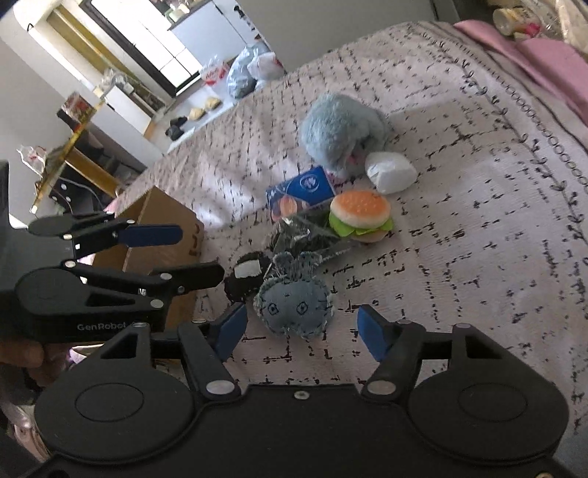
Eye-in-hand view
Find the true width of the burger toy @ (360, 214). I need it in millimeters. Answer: 54 mm
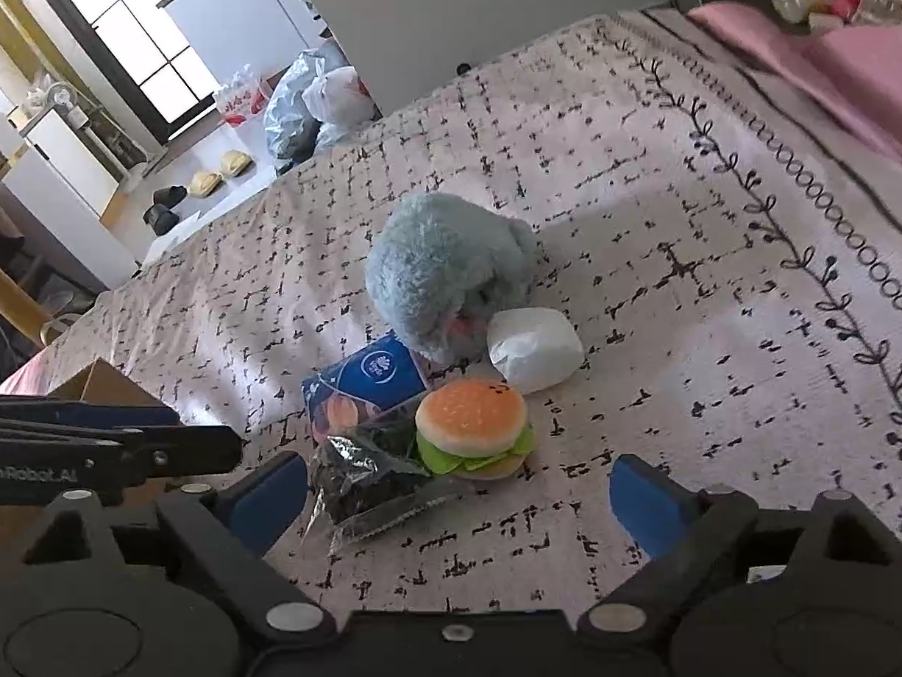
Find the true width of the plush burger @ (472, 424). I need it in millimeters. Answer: 52 mm
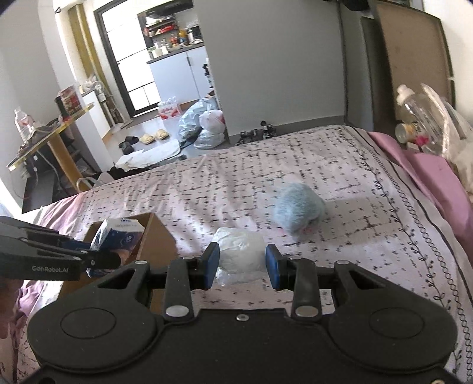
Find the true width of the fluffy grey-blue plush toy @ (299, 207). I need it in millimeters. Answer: 76 mm
